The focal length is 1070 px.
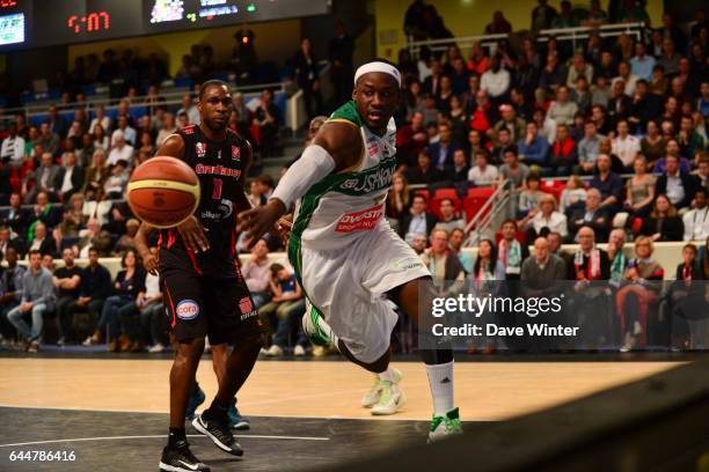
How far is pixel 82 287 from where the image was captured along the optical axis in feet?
49.8

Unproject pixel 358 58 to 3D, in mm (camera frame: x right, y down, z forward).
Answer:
(83, -3630, 21797)

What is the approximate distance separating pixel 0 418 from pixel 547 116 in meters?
10.3

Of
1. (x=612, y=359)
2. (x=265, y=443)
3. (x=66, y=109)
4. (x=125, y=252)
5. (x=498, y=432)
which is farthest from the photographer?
(x=66, y=109)

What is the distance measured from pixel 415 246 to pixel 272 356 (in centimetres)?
213

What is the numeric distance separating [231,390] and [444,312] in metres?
6.16

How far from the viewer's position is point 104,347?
591 inches

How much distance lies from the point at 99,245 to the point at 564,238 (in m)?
7.13

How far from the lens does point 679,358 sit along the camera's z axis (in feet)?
33.9

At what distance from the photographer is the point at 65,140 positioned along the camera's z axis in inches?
814

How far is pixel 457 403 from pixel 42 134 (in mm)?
15541

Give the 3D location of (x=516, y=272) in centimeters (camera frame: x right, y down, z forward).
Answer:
(182, 41, 1205)

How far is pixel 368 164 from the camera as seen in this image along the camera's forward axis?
17.1ft

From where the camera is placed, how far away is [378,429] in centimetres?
584

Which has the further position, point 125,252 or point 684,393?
point 125,252

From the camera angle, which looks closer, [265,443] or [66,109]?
[265,443]

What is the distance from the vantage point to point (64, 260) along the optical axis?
1561cm

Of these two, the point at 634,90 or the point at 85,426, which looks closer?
the point at 85,426

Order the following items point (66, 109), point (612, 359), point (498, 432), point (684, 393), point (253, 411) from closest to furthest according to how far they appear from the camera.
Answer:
point (498, 432) → point (684, 393) → point (253, 411) → point (612, 359) → point (66, 109)

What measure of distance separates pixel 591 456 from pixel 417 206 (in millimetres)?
12475

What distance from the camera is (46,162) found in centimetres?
1934

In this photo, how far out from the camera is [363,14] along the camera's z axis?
21812 mm

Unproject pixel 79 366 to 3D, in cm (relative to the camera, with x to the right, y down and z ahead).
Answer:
(-309, 146, 1198)
